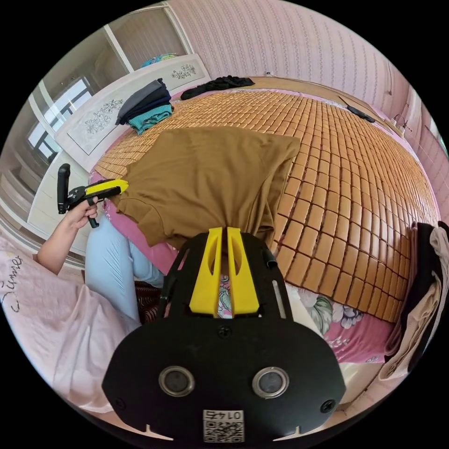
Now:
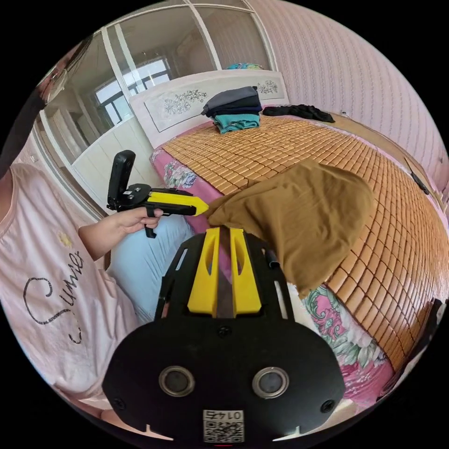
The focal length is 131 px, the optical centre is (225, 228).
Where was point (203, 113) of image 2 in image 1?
[117, 122]
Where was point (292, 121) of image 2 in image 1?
[205, 97]
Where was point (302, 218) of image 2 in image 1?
[189, 188]
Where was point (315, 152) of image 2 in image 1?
[221, 119]
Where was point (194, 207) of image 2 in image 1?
moved
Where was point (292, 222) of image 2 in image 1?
[180, 197]
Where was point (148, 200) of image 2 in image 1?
moved
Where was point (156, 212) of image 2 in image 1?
moved
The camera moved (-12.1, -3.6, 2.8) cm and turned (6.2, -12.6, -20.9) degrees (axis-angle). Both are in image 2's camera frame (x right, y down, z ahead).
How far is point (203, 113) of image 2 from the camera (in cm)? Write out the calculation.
In image 1: (117, 122)
Lens distortion: too large to triangulate
Depth ≈ 54.4 cm
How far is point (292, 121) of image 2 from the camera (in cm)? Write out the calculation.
In image 1: (205, 97)
Lens distortion: too large to triangulate
Depth ≈ 57.9 cm
